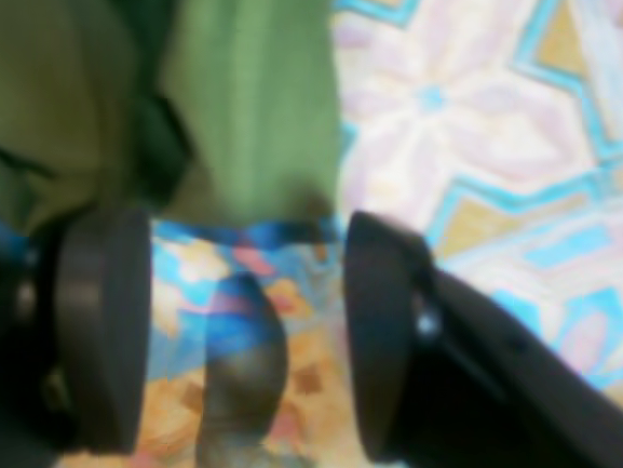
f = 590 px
Is the spot at pixel 546,115 more than 11 centimeters from where the picture was taken?
yes
Next, the distance between the spot at pixel 500,106 and the spot at pixel 93,320.
I get 12.4 centimeters.
How far back from the lens is the spot at pixel 465,368?
It's 7.8 centimeters away.
Estimate the camera's range to the spot at pixel 442,164.
16.5 centimeters from the camera.
